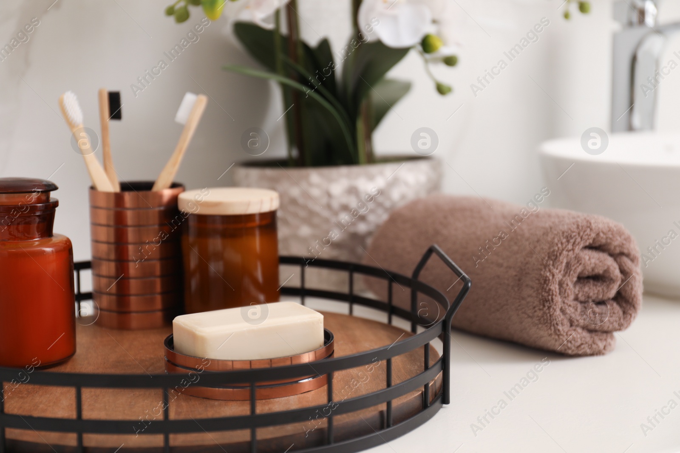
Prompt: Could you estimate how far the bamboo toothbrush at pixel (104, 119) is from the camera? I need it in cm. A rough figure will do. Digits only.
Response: 68

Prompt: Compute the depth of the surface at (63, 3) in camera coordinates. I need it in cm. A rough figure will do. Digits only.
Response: 78

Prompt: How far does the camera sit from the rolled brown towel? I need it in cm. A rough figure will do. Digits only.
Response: 68

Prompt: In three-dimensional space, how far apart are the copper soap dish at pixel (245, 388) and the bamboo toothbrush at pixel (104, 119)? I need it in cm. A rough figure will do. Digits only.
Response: 25

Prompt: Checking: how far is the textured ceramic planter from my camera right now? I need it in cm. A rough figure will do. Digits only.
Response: 83

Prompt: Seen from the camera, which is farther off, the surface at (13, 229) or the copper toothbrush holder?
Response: copper toothbrush holder

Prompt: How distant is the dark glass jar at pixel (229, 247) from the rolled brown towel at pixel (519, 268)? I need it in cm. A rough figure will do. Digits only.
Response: 22

